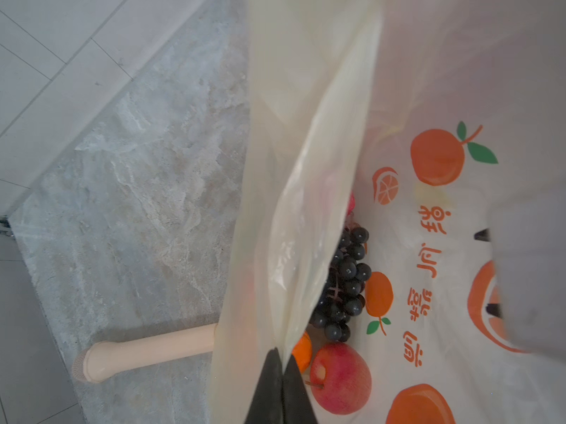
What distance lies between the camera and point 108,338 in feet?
1.118

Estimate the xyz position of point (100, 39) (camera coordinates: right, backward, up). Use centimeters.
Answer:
(-31.5, -41.4, 27.9)

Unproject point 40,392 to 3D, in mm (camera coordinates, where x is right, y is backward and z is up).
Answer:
(-364, -338, -254)

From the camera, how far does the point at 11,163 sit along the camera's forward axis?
432mm

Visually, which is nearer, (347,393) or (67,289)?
(347,393)

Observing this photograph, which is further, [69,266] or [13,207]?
[13,207]

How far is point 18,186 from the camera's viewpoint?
0.450 m

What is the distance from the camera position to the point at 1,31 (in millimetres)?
339

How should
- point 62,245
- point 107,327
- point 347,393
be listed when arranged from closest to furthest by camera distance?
point 347,393 → point 107,327 → point 62,245

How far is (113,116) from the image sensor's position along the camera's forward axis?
0.424 m

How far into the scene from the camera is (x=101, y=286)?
1.179ft

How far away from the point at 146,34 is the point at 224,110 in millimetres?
234

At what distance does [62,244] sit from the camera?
39.1 centimetres

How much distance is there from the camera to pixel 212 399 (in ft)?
0.945

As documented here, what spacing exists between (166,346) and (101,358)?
0.101 metres

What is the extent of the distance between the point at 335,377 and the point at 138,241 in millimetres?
328

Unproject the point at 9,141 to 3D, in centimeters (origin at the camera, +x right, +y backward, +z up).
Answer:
(-48.7, -41.7, 11.8)

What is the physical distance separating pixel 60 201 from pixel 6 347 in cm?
22.0

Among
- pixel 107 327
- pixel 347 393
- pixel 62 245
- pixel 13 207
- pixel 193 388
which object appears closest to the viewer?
pixel 347 393

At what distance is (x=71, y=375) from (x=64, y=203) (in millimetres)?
261

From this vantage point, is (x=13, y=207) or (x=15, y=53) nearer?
(x=15, y=53)

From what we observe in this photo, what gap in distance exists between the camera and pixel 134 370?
32.2cm

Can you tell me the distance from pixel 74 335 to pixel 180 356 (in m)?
0.187
